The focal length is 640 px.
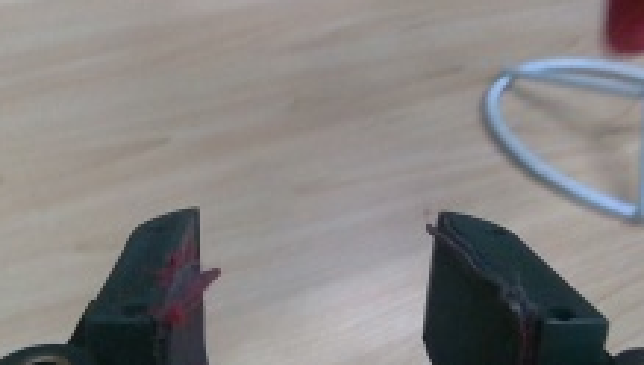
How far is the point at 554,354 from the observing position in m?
0.075

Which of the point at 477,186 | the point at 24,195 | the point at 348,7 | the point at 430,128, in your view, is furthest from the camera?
the point at 348,7

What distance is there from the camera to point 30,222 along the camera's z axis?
0.230 metres

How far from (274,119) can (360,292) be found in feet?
0.366

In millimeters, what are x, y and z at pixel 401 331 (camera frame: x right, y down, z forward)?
(27, 51, 218)

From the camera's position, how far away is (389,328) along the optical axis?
218 millimetres

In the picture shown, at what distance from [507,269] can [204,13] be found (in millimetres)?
333

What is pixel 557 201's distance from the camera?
0.289 m

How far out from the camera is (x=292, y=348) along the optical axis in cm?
20.4

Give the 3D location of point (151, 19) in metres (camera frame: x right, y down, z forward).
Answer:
(-0.099, -0.094, 0.372)

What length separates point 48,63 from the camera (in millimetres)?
319

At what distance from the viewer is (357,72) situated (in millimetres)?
355

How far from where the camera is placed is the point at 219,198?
25.7cm

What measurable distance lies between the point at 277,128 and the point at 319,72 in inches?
2.37

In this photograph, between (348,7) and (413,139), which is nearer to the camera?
(413,139)

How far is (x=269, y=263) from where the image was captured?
0.763 ft

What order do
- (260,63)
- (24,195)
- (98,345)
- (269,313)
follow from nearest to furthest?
1. (98,345)
2. (269,313)
3. (24,195)
4. (260,63)

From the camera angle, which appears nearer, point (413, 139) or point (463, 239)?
point (463, 239)

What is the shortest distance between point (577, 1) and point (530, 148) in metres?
0.206

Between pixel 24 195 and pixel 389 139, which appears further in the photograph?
pixel 389 139

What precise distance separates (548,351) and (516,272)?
13 millimetres

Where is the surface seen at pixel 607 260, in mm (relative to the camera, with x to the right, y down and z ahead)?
(113, 32, 264)

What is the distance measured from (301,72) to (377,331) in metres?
0.172
